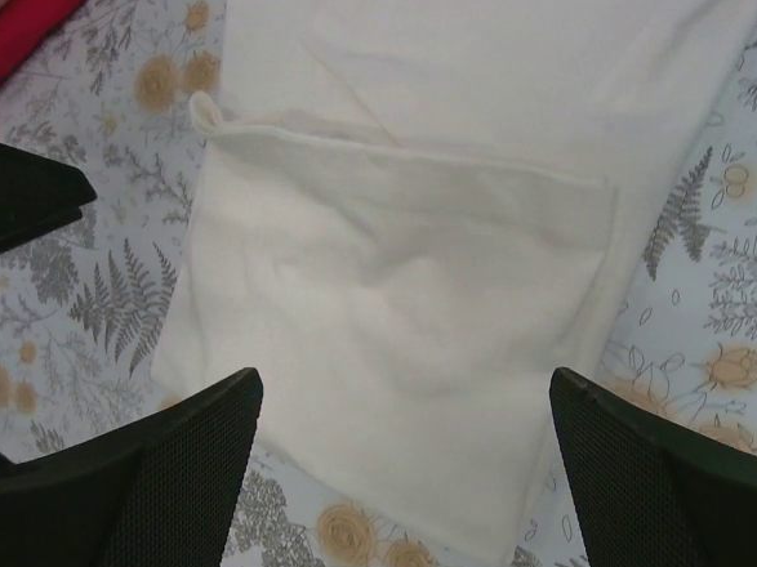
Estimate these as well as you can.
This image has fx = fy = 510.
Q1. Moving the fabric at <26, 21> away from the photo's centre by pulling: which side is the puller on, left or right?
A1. Left

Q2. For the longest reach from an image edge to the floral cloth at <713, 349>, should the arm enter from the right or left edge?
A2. Left

